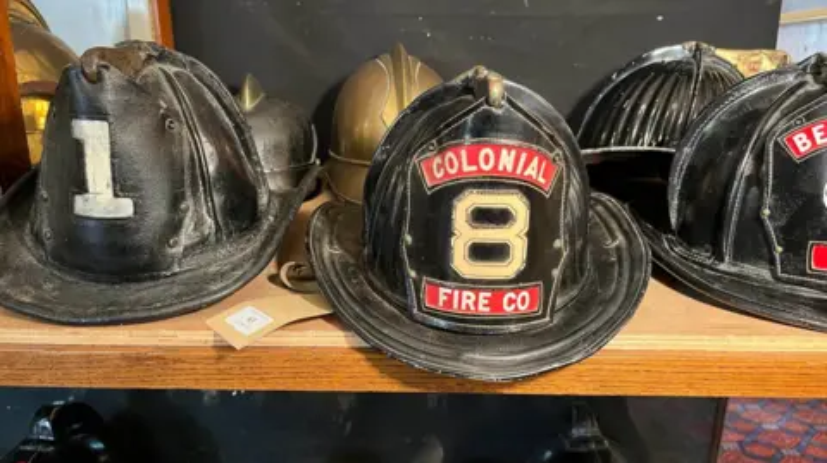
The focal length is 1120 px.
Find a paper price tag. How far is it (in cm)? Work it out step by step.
Position in the image: (264, 317)
Edge pixels: (212, 329), (324, 302)
Apparent size = √((324 - 212)² + (329 - 302)²) = 115 px
Actual size ≈ 9.9 cm
Depth = focal length × actual size / apparent size = 1120 × 9.9 / 115 = 96.4 cm
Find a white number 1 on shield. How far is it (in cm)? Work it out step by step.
Position in the image: (99, 174)
Edge pixels: (88, 121), (105, 217)
Apparent size = √((105 - 88)² + (217 - 121)²) = 97 px
Actual size ≈ 8.5 cm
Depth = focal length × actual size / apparent size = 1120 × 8.5 / 97 = 98.1 cm
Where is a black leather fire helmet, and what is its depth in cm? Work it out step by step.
Position in the image: (481, 240)
Edge pixels: (319, 209), (643, 291)
Apparent size = √((643 - 319)² + (291 - 209)²) = 334 px
Actual size ≈ 27.9 cm
Depth = focal length × actual size / apparent size = 1120 × 27.9 / 334 = 93.6 cm
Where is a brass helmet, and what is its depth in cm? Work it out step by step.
Position in the image: (371, 114)
Edge pixels: (331, 190), (405, 52)
Apparent size = √((405 - 331)² + (190 - 52)²) = 157 px
Actual size ≈ 17.4 cm
Depth = focal length × actual size / apparent size = 1120 × 17.4 / 157 = 124.1 cm
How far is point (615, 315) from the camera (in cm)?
95.4
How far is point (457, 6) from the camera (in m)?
1.320
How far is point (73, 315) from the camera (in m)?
0.957
